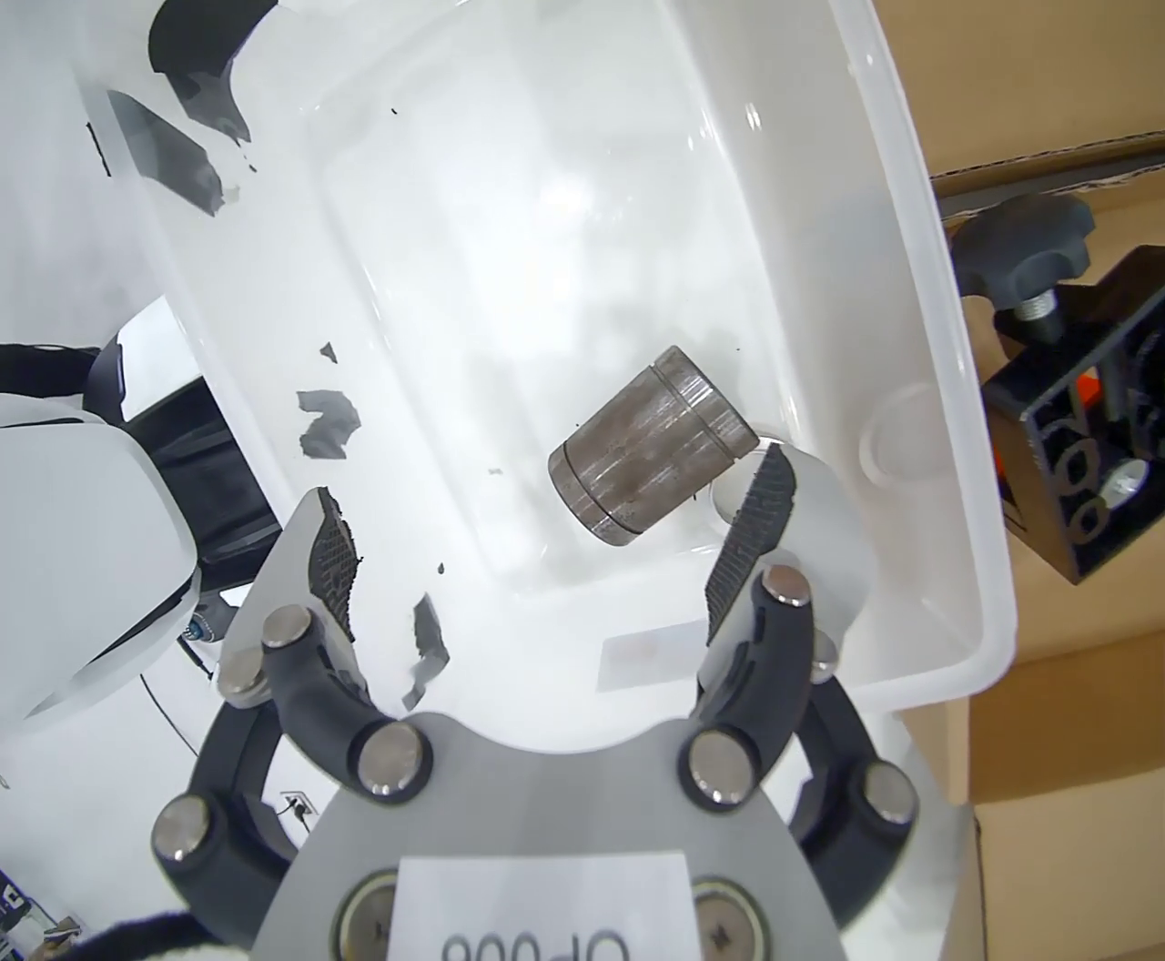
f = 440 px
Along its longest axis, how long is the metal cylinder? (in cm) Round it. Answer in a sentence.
It's about 7 cm long.

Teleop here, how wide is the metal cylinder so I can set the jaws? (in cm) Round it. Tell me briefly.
Best guess: 5 cm.

